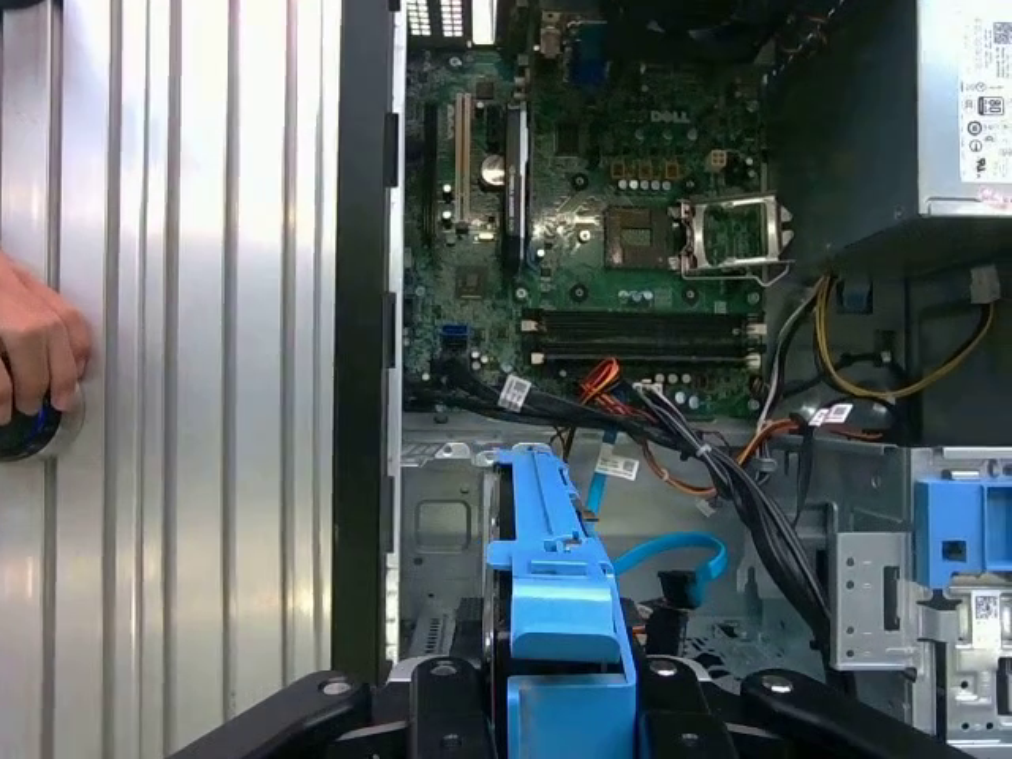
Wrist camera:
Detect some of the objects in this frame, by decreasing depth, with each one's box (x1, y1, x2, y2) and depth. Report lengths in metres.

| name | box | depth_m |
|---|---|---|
| green motherboard | [403, 24, 765, 417] | 0.423 |
| black cable bundle | [410, 364, 830, 661] | 0.318 |
| computer power supply | [767, 0, 1012, 274] | 0.307 |

